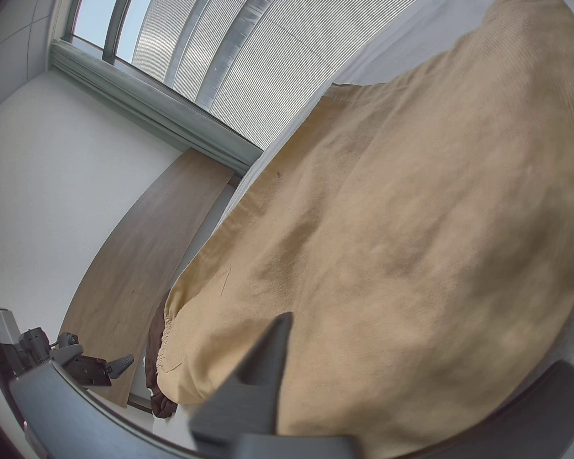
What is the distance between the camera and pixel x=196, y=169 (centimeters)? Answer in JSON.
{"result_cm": 116.2}
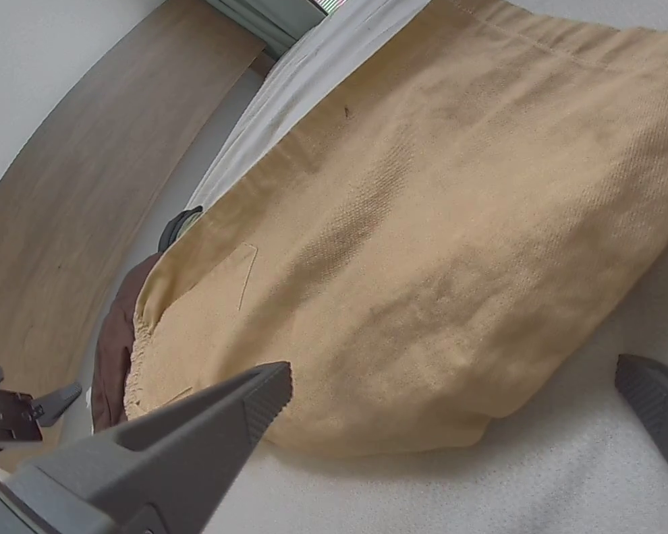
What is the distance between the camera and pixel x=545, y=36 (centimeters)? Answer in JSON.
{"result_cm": 11.9}
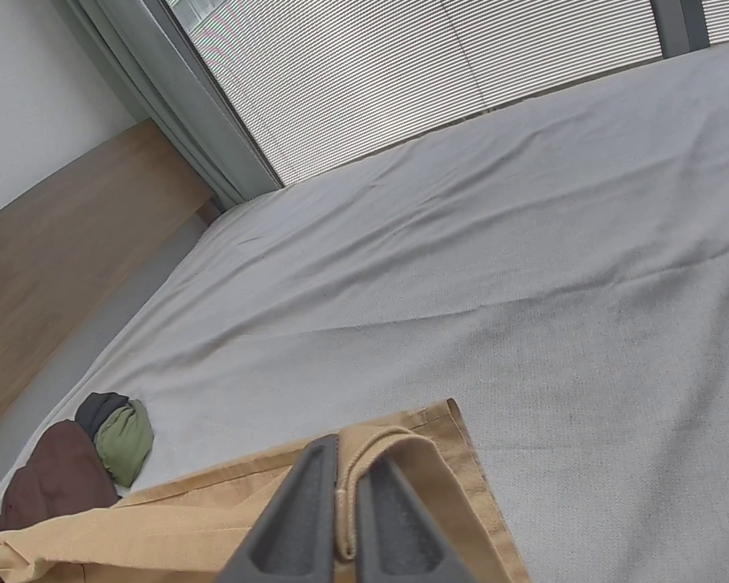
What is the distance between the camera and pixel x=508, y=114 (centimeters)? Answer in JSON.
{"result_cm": 73.0}
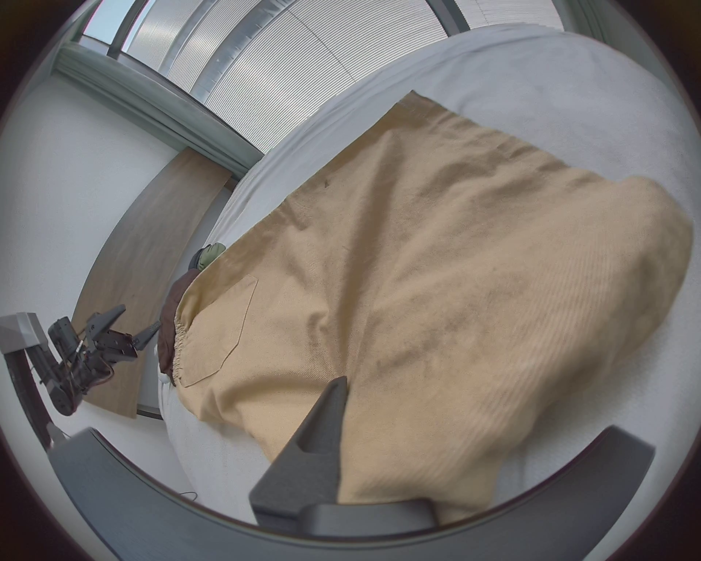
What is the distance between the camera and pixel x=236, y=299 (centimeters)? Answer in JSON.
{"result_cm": 23.2}
